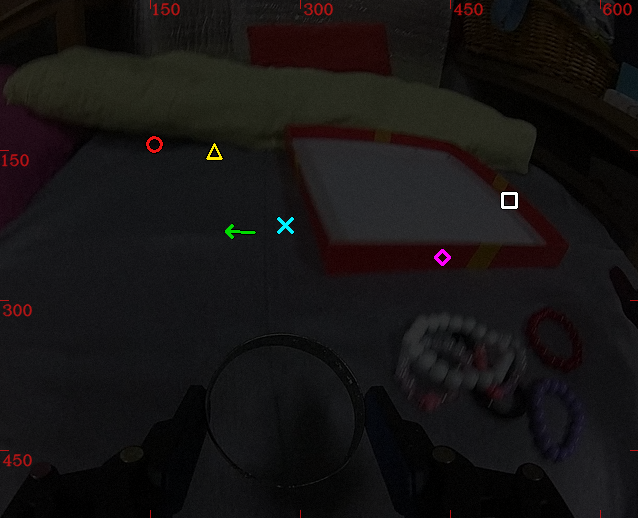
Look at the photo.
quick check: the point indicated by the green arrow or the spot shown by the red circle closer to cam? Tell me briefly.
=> The point indicated by the green arrow, I think.
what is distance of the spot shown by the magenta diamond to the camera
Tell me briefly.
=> The spot shown by the magenta diamond sits about 0.238 m away.
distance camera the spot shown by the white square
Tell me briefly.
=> Somewhere near 0.355 m.
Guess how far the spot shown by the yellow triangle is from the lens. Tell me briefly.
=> That's 0.399 m.
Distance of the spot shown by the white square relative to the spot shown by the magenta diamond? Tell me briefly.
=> ~0.203 m
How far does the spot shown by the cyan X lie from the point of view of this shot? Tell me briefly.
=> 0.276 m, roughly.
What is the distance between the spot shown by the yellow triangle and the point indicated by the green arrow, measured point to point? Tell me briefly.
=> Estimated: 0.197 m.
